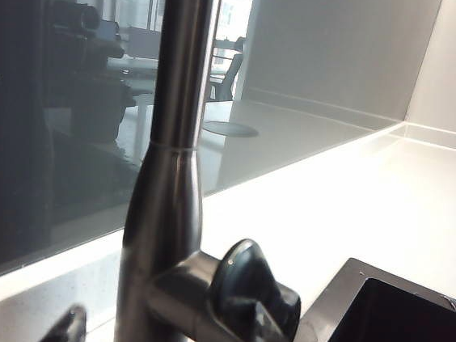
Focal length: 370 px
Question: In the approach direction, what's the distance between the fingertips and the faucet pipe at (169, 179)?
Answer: Close to 76mm.

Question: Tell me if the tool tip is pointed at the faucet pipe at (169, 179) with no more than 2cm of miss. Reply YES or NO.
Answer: YES

